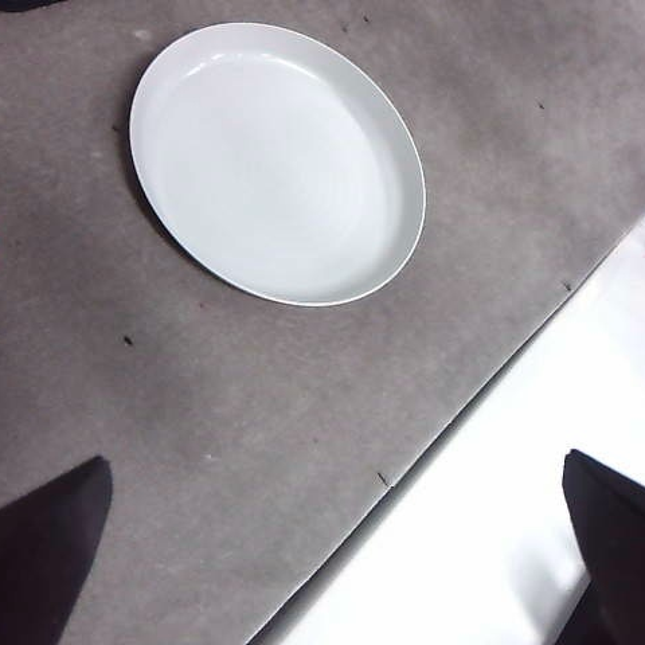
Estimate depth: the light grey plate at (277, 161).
378 millimetres
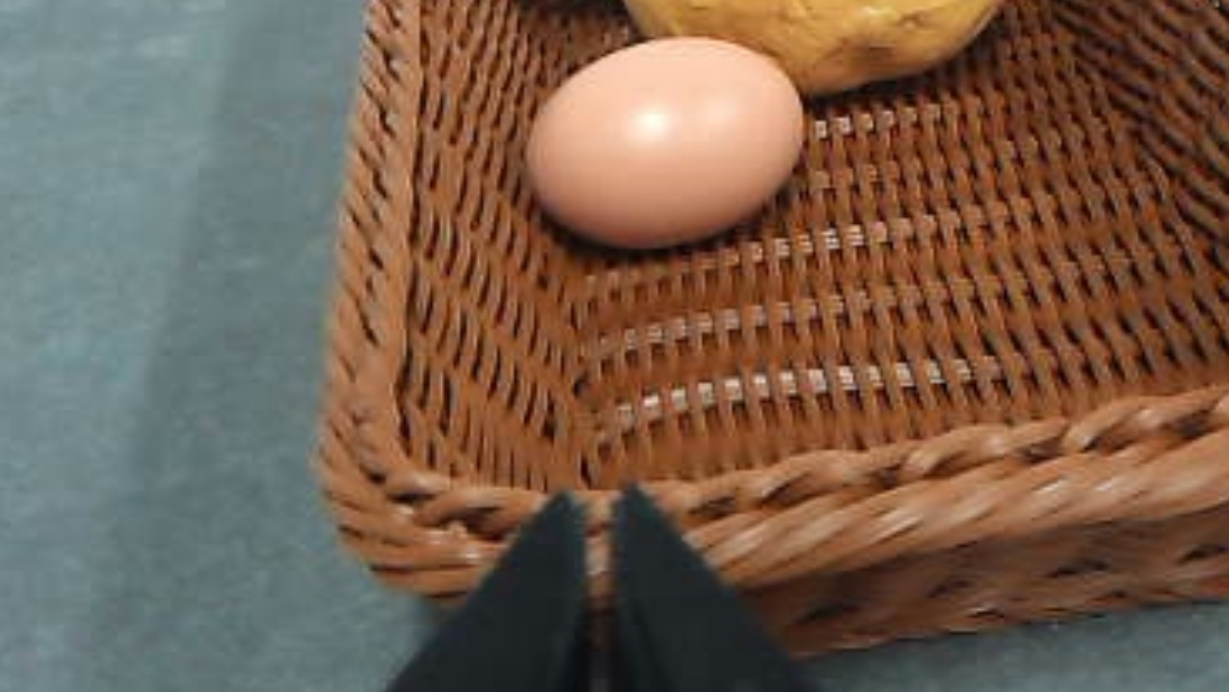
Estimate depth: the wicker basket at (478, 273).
283 millimetres
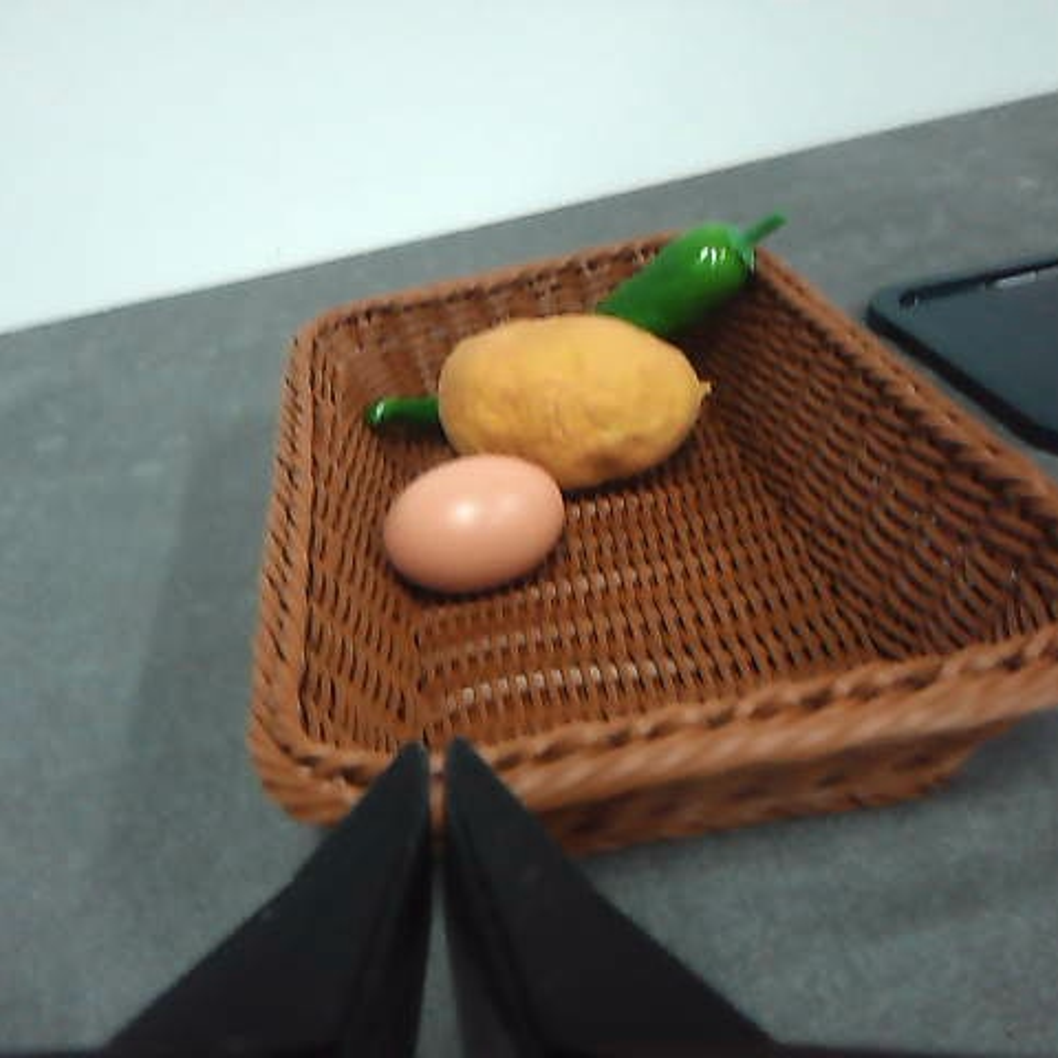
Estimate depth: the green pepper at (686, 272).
380 millimetres
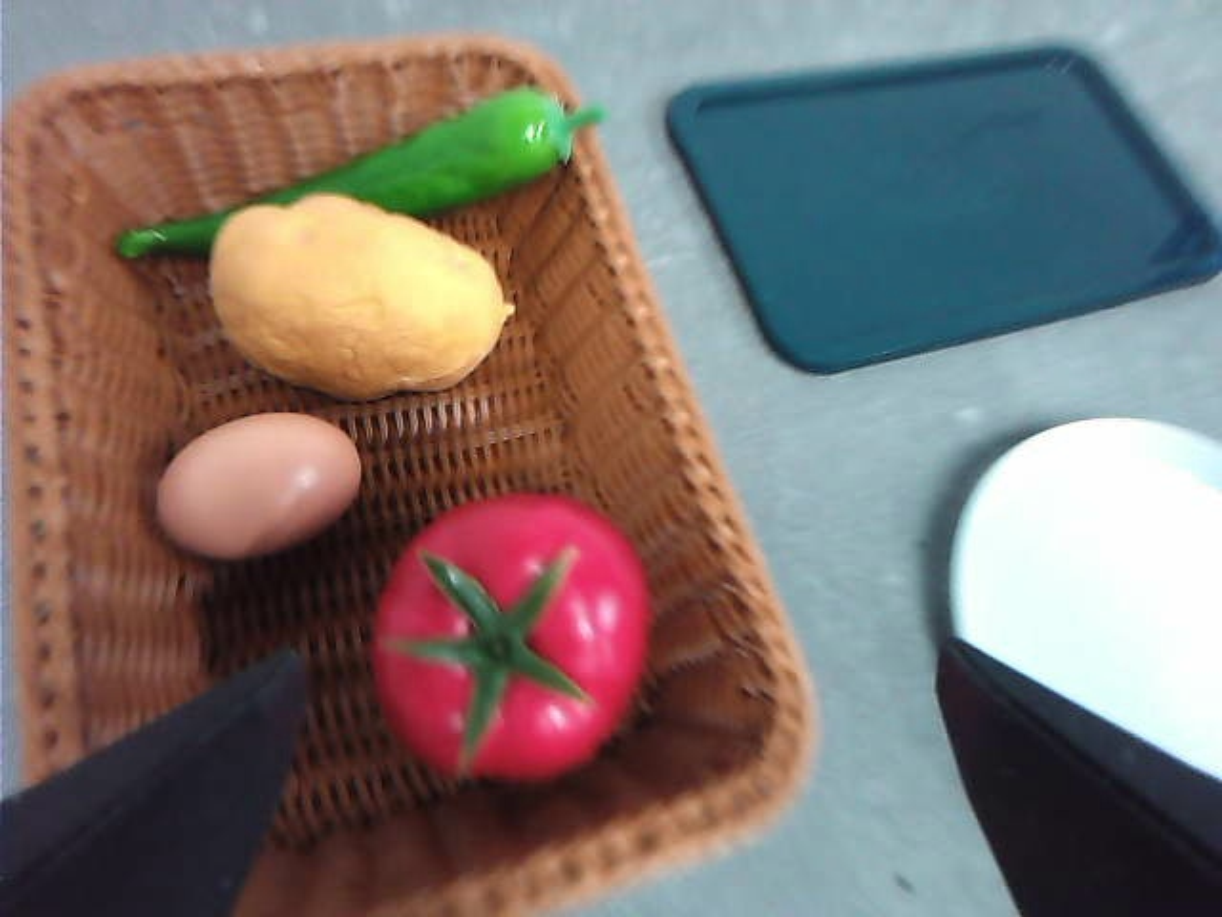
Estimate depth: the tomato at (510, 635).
223 millimetres
